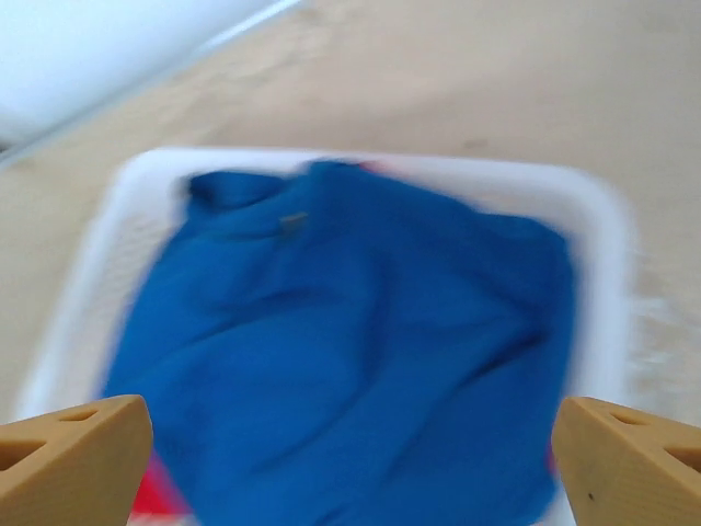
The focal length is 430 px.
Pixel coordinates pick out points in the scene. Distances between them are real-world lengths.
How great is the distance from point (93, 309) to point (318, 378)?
0.703ft

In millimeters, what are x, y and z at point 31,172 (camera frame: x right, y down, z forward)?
(-439, -121, 592)

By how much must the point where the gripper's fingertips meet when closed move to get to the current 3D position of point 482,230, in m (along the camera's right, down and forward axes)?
(0.076, -0.051, 0.151)

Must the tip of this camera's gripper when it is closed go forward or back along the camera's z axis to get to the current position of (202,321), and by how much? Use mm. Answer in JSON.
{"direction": "forward", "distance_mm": 149}

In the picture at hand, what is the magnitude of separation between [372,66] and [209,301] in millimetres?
286

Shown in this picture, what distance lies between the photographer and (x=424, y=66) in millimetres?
387

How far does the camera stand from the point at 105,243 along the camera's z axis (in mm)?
334

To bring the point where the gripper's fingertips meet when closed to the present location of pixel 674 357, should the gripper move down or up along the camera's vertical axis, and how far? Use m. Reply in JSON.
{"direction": "down", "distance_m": 0.024}

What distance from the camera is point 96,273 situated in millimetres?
331

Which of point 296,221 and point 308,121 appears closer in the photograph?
point 296,221

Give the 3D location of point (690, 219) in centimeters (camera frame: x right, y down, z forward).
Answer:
(21.8, -2.6, 27.2)

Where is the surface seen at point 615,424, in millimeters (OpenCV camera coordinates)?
(48, 29, 76)

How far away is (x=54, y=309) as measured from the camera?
48.5 cm

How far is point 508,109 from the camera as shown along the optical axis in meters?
0.343

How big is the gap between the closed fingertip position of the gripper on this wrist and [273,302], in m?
0.152

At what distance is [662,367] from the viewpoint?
0.255m

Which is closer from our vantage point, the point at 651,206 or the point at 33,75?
the point at 651,206

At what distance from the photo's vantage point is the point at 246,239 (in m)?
0.255

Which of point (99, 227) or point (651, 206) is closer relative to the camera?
point (651, 206)

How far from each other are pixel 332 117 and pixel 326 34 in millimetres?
106

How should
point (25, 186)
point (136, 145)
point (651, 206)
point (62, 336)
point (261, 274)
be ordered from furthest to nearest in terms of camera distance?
point (25, 186)
point (136, 145)
point (62, 336)
point (651, 206)
point (261, 274)

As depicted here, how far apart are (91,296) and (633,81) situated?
17.11 inches

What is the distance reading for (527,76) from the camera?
0.345 meters

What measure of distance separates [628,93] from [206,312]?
1.075ft

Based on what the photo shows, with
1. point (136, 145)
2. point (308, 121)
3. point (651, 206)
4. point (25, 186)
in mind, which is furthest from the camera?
point (25, 186)

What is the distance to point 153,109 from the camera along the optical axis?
1.723 feet
